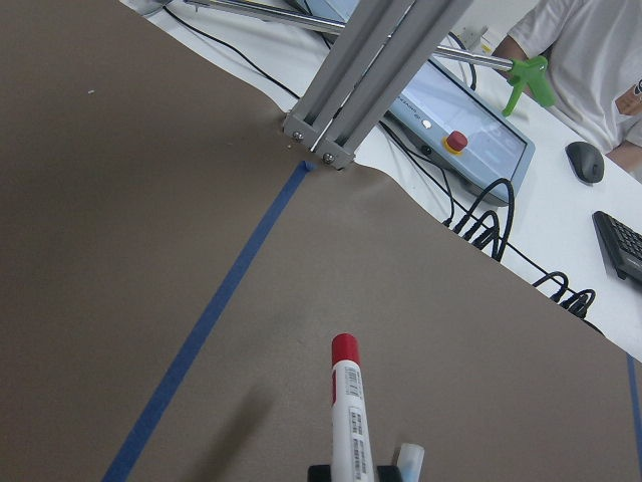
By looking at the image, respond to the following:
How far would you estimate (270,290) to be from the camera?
0.327 m

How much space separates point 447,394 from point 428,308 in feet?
0.231

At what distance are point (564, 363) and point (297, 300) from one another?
279mm

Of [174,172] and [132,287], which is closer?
[132,287]

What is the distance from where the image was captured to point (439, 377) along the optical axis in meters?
0.359

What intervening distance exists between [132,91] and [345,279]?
0.221 m

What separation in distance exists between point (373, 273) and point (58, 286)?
0.226 meters

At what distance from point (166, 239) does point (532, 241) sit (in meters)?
0.597

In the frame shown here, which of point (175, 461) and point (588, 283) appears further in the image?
point (588, 283)

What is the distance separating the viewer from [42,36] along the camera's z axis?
13.73 inches

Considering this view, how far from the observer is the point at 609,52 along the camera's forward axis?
1.161 metres

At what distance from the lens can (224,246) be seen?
1.076ft

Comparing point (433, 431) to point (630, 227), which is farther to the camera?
point (630, 227)

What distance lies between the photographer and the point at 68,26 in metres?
0.366

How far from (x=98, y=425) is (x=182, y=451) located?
0.147ft

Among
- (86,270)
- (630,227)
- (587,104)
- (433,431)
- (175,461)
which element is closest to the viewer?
(175,461)

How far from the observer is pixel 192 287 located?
0.300 m

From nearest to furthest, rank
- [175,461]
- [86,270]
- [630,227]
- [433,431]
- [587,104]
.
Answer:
1. [175,461]
2. [86,270]
3. [433,431]
4. [630,227]
5. [587,104]

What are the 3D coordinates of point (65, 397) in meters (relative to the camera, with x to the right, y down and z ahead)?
(-0.130, 0.079, 0.237)

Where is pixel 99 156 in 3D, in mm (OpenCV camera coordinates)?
(-152, -59, 319)

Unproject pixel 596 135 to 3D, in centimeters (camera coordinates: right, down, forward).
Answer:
(74.0, -29.0, 124.8)

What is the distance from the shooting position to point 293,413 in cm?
28.8

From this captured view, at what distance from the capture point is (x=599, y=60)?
1.176m
